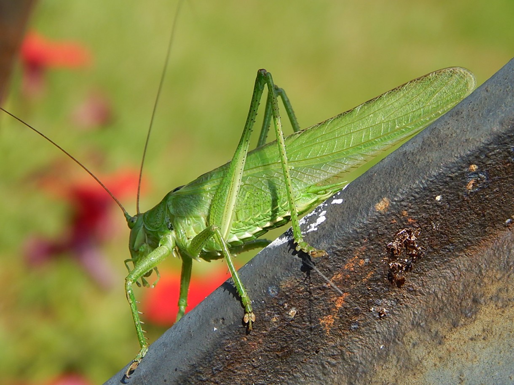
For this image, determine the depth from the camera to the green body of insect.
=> 11.0 centimeters.
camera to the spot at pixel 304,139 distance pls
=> 10.9 centimeters.
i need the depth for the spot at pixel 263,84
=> 10.9 centimeters.
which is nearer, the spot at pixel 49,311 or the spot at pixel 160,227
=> The spot at pixel 160,227.
